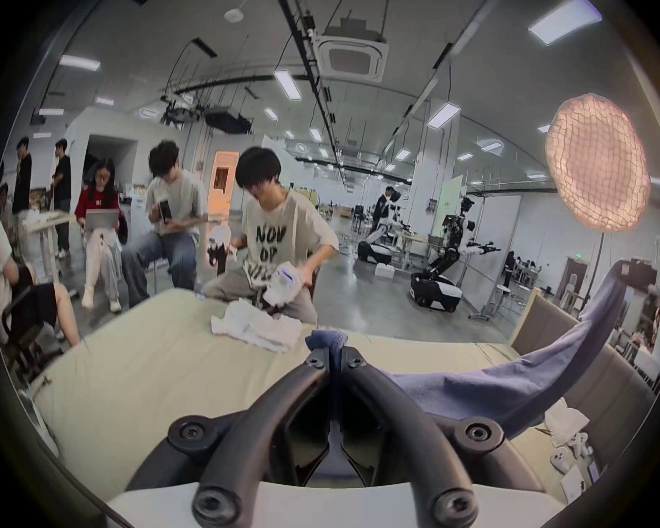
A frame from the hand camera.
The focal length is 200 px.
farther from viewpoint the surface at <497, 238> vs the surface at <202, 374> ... The surface at <497, 238>.
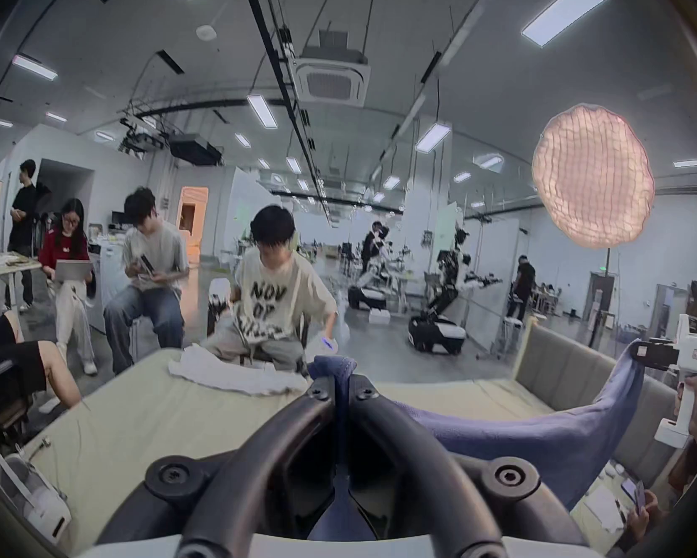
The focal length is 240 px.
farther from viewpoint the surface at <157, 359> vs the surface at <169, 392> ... The surface at <157, 359>.
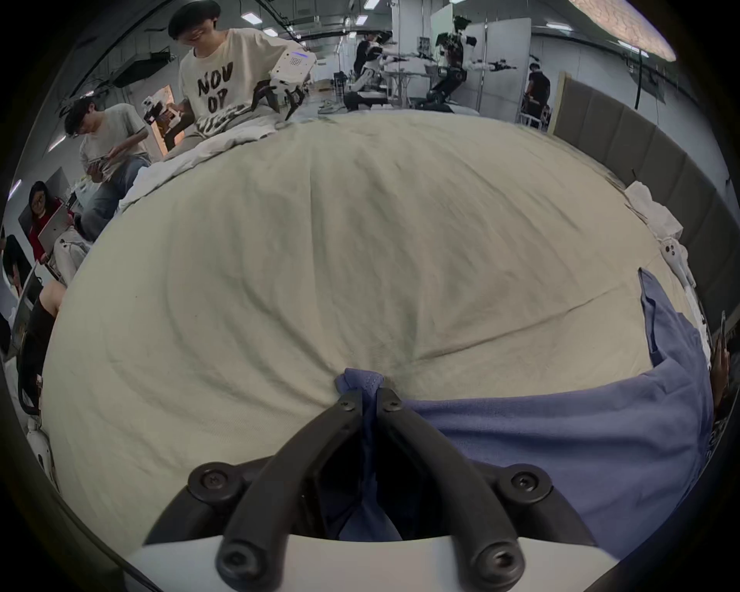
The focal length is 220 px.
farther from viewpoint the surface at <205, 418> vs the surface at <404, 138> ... The surface at <404, 138>.
